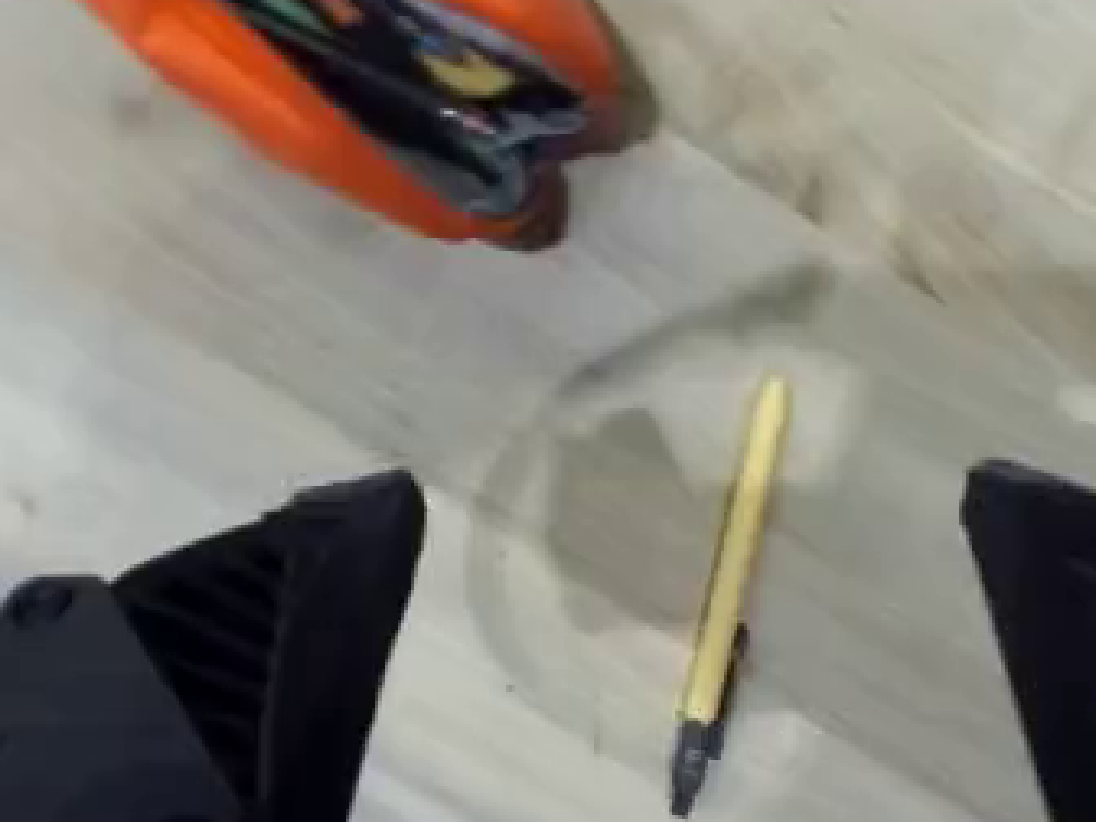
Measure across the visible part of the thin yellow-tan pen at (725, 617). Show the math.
Real size ~ 14.6 cm
Endpoints: (679, 814), (781, 379)
Apparent size = sqrt((781 - 679)**2 + (814 - 379)**2) = 447 px
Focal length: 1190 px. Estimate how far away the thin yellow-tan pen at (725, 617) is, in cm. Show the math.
Depth = focal length * real size / apparent size = 1190 * 14.6 / 447 = 38.9 cm
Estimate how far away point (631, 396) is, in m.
0.38
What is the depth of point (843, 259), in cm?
37.7
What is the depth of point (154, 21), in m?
0.29
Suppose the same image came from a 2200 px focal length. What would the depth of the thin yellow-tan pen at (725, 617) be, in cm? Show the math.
Depth = focal length * real size / apparent size = 2200 * 14.6 / 447 = 71.9 cm
